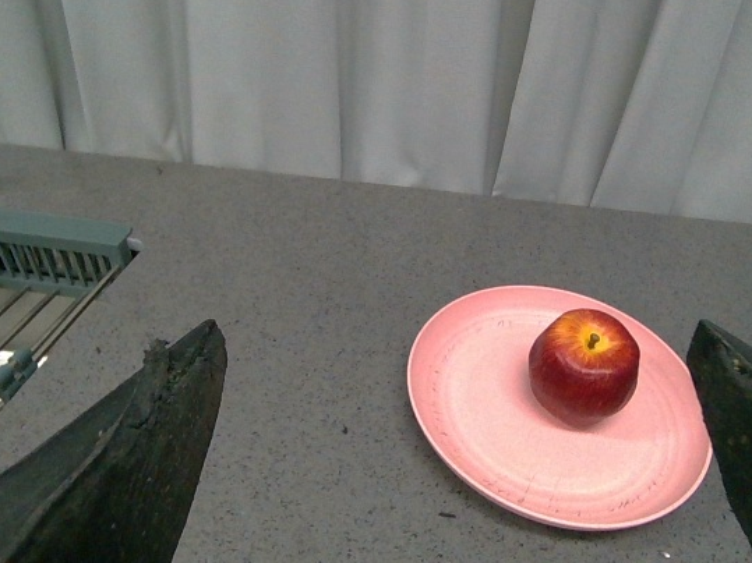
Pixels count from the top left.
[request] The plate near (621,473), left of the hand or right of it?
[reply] Right.
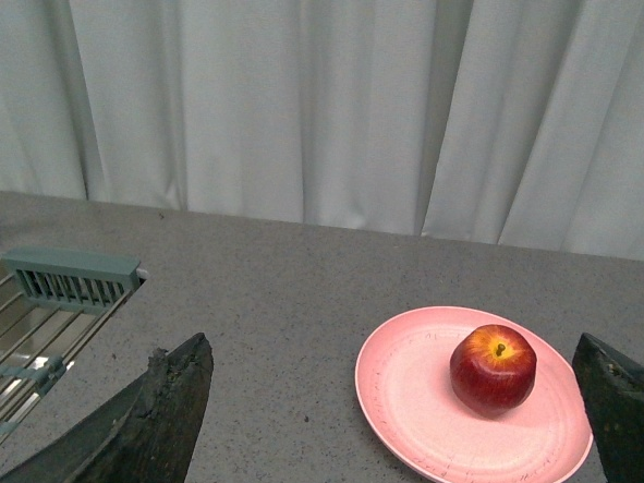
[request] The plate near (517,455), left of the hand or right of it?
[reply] Right.
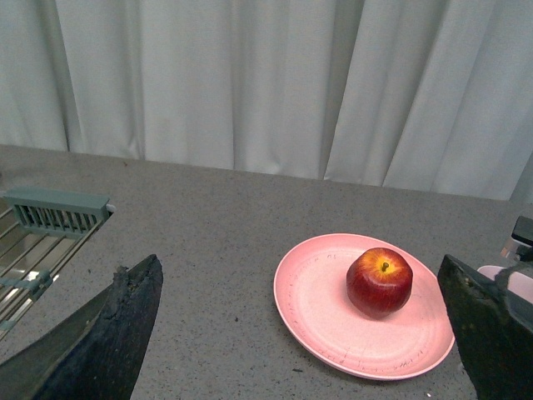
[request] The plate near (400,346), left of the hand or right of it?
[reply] Right.
